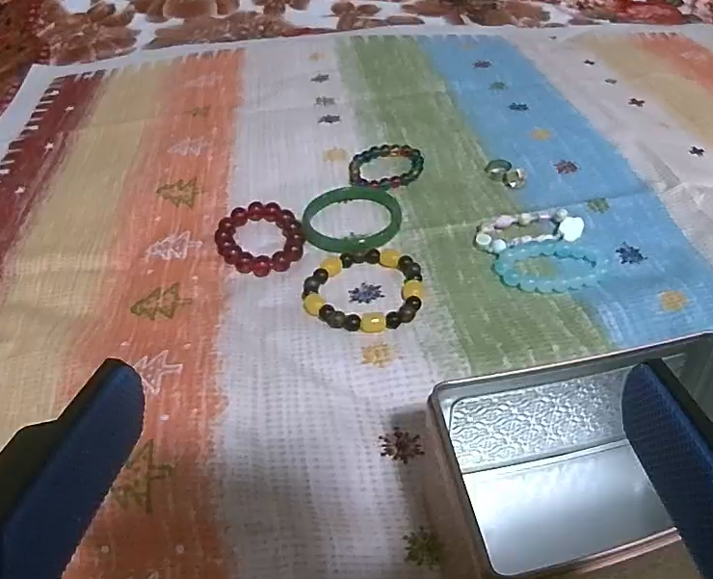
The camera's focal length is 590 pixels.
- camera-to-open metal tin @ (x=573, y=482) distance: 0.265 meters
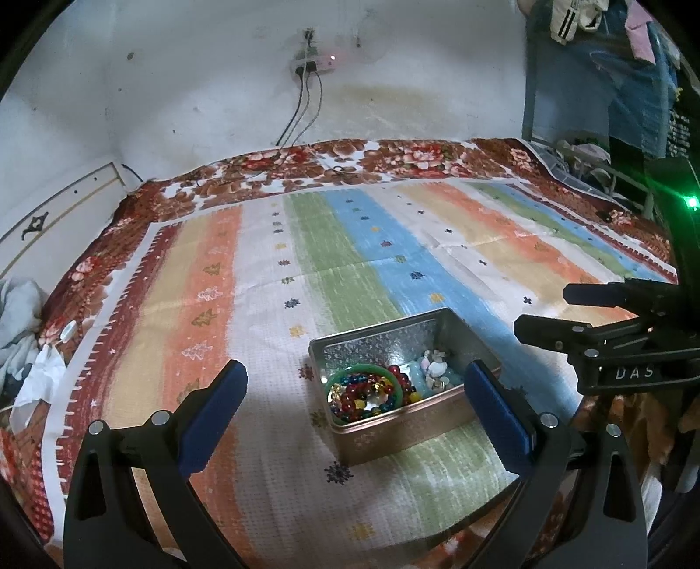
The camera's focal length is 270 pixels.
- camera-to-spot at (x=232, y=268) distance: 0.440 meters
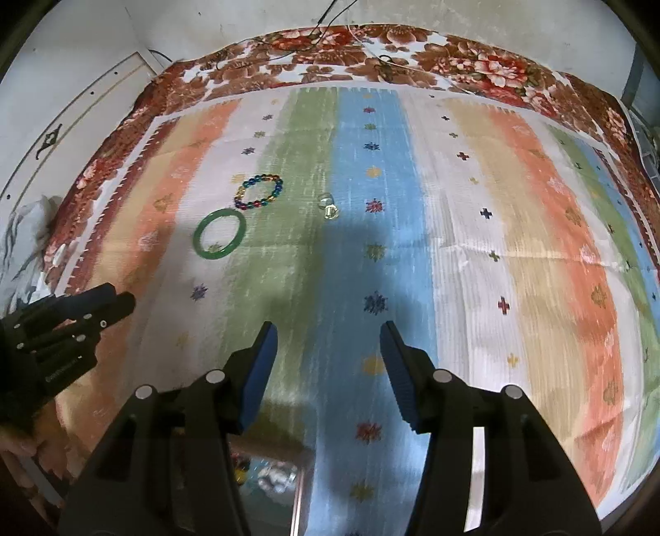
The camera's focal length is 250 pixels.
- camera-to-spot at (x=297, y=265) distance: 0.262 meters
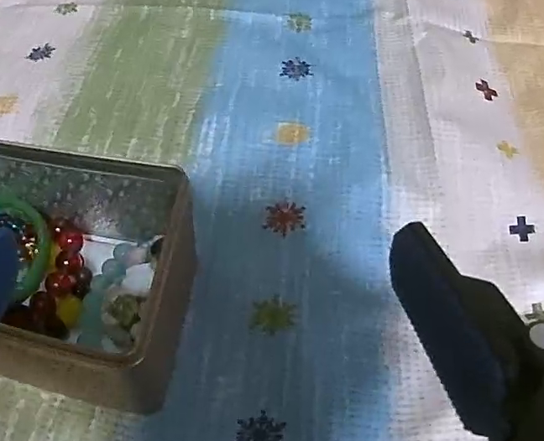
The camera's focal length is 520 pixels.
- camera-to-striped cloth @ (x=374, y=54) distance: 0.353 meters
